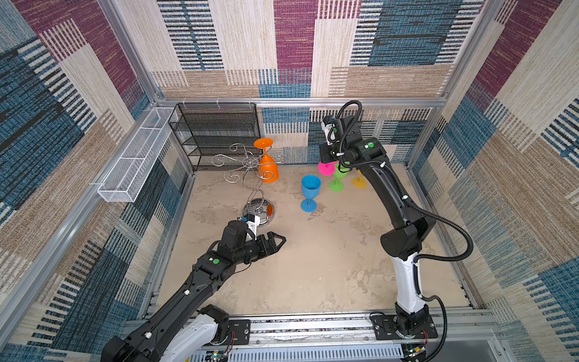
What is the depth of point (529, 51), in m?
0.638
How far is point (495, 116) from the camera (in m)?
0.748
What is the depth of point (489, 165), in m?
0.776
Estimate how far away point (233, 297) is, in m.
0.819
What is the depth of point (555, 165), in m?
0.578
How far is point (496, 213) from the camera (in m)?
0.752
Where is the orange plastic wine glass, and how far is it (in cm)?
(268, 170), 93.6 cm
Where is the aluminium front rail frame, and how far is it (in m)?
(342, 338), 0.737 m
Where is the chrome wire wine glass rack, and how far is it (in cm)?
(251, 164), 79.7 cm
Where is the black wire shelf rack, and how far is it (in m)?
(212, 136), 1.122 m
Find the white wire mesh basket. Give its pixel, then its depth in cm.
(126, 180), 71.8 cm
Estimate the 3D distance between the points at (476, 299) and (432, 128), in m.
0.738
